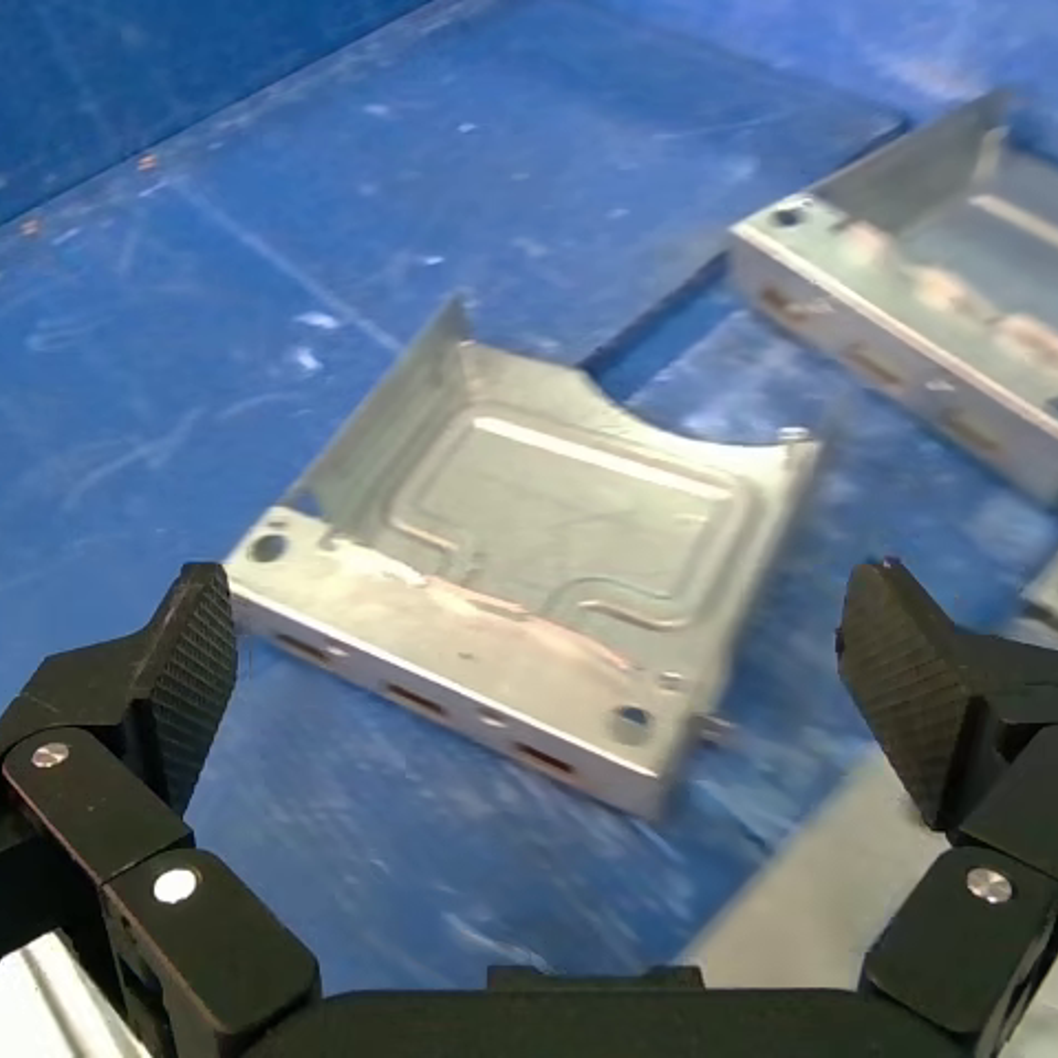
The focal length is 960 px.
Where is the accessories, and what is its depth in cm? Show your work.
Location: (523, 598)
Edge pixels: (332, 439), (736, 632)
Span in the image = sqrt((736 - 332)^2 + (632 - 439)^2) = 448 px
Actual span ≈ 11.0 cm
Depth = focal length * actual span / span in the image = 960 * 11.0 / 448 = 23.6 cm
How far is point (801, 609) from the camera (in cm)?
21.6
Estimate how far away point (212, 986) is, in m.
0.072
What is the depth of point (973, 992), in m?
0.070
